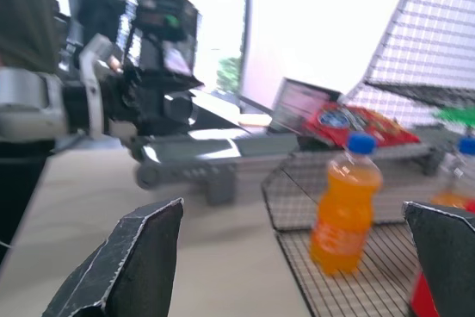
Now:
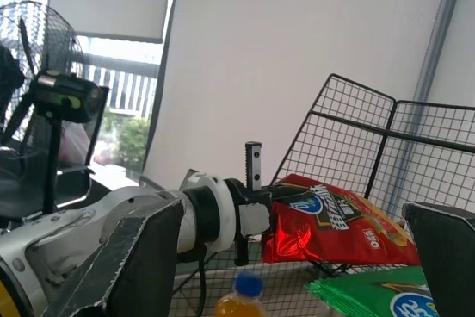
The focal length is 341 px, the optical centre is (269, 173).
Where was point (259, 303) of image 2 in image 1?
[371, 164]
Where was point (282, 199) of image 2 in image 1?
moved
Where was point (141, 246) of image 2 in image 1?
on the gripper
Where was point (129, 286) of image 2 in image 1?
on the gripper
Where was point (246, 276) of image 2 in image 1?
[358, 135]
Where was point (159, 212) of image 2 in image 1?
on the gripper
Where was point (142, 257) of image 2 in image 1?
on the gripper
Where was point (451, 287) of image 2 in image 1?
on the gripper
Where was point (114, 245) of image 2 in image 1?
on the gripper
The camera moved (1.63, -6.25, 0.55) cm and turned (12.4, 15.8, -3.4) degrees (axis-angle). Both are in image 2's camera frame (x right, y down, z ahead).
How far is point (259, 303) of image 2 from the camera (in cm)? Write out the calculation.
Match in image 1: (371, 164)
Lens distortion: small
Without the rotation = (371, 164) rotated by (-12.4, -15.8, 3.4) degrees = (273, 241)
Parallax in y = 241 - 303 = -62 px
Pixels from centre = 241 - 173 = 68 px
Depth = (focal length · move down - pixels from centre · move ahead) / parallax = (341 · (-6.25) - 68 · 0.55) / (-62) = (-2131.25 - 37.4) / (-62) = -2168.65 / (-62) = 35.0 cm
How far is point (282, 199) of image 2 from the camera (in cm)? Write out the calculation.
Match in image 1: it moved, so can't triangulate
Estimated depth ≈ 32.5 cm
